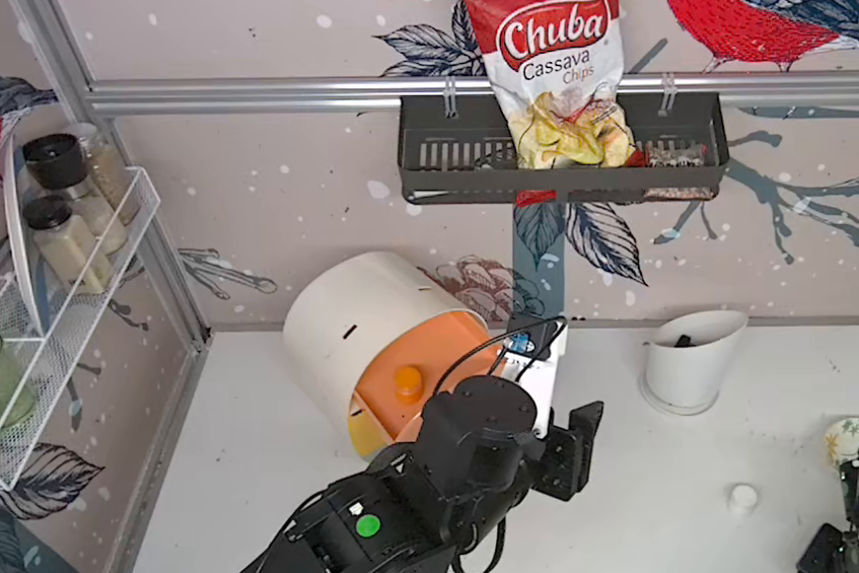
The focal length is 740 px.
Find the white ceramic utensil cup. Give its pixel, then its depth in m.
(685, 359), 1.062 m
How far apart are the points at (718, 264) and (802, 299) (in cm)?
16.3
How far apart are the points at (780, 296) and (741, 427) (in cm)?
27.6
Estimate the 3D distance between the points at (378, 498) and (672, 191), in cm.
60.0
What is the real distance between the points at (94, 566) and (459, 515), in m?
0.733
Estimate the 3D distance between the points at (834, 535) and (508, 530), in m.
0.457
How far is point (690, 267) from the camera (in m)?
1.217
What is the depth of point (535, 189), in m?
0.897
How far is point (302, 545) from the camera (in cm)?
46.0
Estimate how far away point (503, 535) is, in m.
0.584
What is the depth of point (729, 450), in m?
1.074
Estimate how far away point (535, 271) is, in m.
1.210
